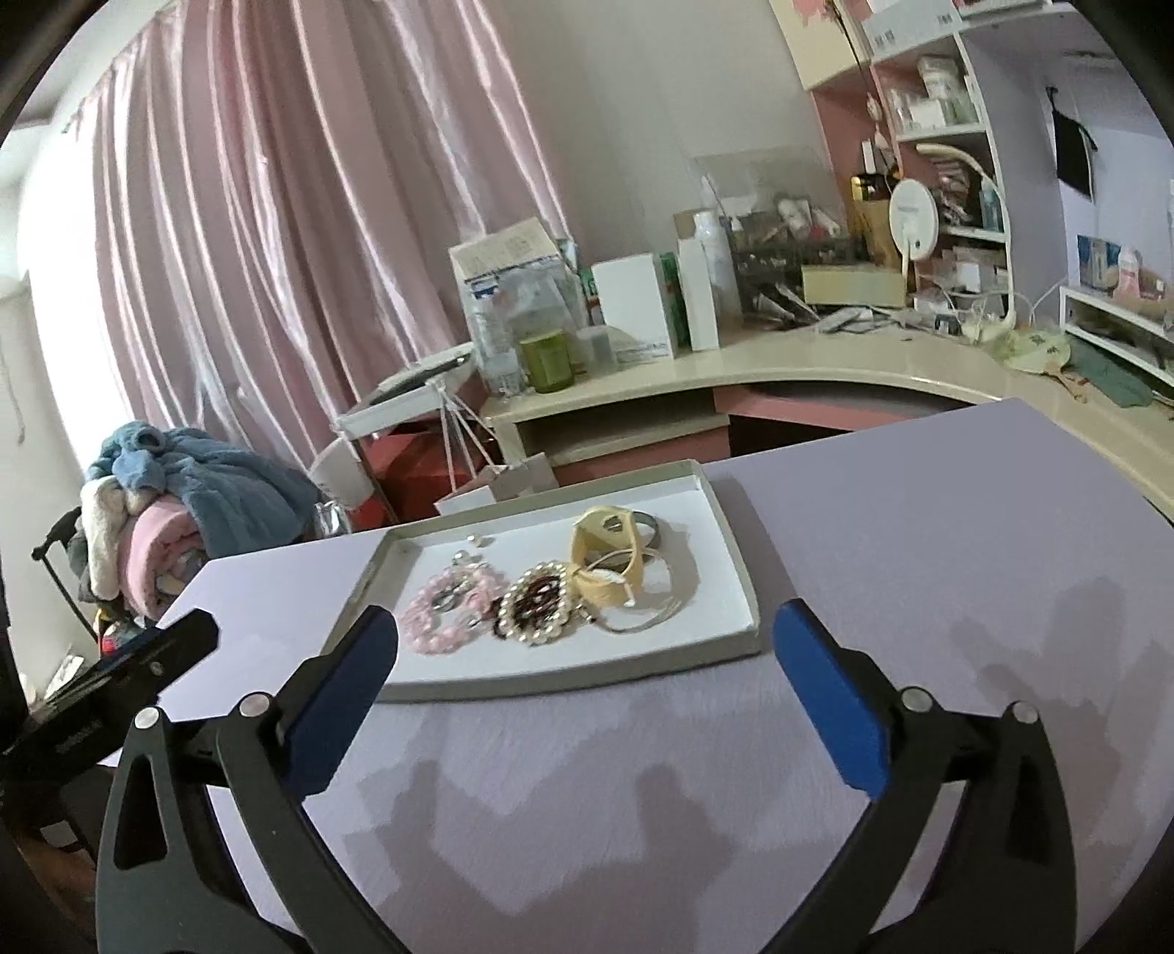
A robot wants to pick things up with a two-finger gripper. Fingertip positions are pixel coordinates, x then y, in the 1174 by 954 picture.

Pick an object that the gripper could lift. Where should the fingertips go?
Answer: [[437, 628], [473, 652]]

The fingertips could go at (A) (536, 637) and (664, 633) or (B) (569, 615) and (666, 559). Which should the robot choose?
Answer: B

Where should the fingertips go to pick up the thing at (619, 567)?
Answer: [[567, 602], [655, 542]]

